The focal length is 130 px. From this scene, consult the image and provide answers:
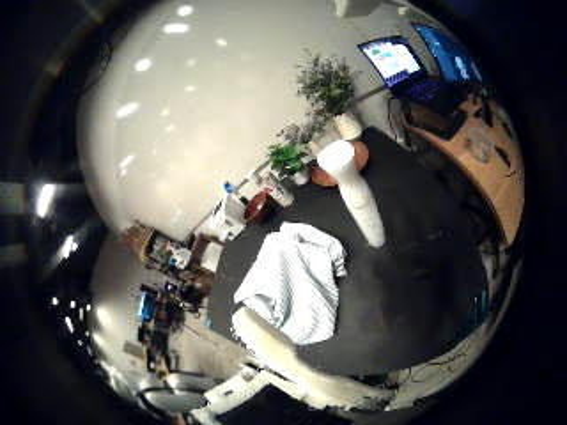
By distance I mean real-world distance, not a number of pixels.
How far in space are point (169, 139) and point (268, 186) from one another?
88.5cm

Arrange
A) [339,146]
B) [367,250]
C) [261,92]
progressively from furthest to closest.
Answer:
[261,92] → [367,250] → [339,146]

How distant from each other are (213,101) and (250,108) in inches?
9.06

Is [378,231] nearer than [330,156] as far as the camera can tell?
No

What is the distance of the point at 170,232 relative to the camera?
5.602 ft

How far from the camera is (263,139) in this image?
0.747 meters

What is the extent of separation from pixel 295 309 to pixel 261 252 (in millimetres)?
294

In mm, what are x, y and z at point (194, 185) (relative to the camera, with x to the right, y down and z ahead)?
(-760, -217, 1032)

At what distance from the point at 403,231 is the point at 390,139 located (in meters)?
0.408

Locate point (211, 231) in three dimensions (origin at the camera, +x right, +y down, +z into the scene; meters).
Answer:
(-0.858, 0.260, 1.532)

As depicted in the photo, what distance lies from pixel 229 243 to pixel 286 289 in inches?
25.45

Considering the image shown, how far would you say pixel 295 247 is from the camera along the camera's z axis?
36.3 centimetres

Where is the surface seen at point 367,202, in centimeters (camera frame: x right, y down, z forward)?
(14.8, -1.2, 20.6)

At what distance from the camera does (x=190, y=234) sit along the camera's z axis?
1664 mm

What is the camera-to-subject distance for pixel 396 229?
10.64 inches

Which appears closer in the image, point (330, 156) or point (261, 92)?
point (330, 156)

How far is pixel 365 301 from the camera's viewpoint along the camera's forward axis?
0.232m

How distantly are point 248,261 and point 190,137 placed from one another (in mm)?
881

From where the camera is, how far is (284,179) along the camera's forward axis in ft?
2.748

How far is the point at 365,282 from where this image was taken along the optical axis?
25.8 centimetres

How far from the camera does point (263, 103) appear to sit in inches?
23.48

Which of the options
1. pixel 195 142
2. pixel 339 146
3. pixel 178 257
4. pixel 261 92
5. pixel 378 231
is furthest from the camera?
pixel 178 257

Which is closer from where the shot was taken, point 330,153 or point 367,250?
point 330,153
